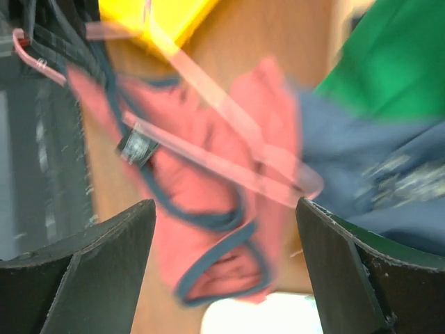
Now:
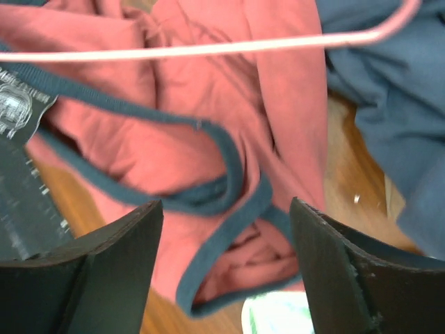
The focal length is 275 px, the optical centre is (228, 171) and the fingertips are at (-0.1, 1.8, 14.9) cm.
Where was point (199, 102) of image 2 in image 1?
[228, 168]
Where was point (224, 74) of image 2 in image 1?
[245, 156]
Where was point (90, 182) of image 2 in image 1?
[153, 194]
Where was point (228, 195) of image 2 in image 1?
[232, 223]
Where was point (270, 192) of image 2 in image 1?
[255, 228]
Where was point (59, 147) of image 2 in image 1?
[144, 171]
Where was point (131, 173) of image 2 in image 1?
[179, 196]
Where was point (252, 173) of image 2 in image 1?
[248, 215]
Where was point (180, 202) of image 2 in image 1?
[202, 220]
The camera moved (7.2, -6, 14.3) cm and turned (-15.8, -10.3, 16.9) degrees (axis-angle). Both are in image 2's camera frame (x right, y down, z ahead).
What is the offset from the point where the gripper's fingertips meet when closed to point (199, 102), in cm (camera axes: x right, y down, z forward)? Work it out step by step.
Match in image 1: (228, 168)
Lens distortion: small
Without the rotation = (228, 168) rotated by (15.8, 10.3, -16.9) degrees = (266, 83)
Parallax in x = 266 - 199 = 67 px
Pixels from centre = 266 - 228 = 38 px
Depth = (focal length * move right - pixels from centre * move ahead) / parallax = (275 * 7.2 - 38 * 14.3) / 67 = (1980 - 543.4) / 67 = 1436.6 / 67 = 21.4 cm
Right of the camera = (x - centre x) * depth / focal length = (199 - 228) * 21.4 / 275 = -2.3 cm
Down from the camera = (y - centre y) * depth / focal length = (102 - 171) * 21.4 / 275 = -5.4 cm
From the fingertips = (right, down, depth) - fingertips = (-2.3, -5.4, 21.4) - (-0.1, 1.8, 14.9) = (-2.2, -7.2, 6.5) cm
Between the fingers? no
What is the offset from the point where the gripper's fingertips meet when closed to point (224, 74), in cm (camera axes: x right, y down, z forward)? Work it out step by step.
Match in image 1: (245, 156)
Lens distortion: small
Without the rotation = (245, 156) rotated by (15.8, 10.3, -16.9) degrees = (280, 64)
Parallax in x = 280 - 224 = 56 px
Pixels from centre = 280 - 228 = 52 px
Depth = (focal length * move right - pixels from centre * move ahead) / parallax = (275 * 7.2 - 52 * 14.3) / 56 = (1980 - 743.6) / 56 = 1236.4 / 56 = 22.1 cm
Right of the camera = (x - centre x) * depth / focal length = (224 - 228) * 22.1 / 275 = -0.3 cm
Down from the camera = (y - centre y) * depth / focal length = (74 - 171) * 22.1 / 275 = -7.8 cm
From the fingertips = (right, down, depth) - fingertips = (-0.3, -7.8, 22.1) - (-0.1, 1.8, 14.9) = (-0.2, -9.6, 7.2) cm
Between the fingers? no
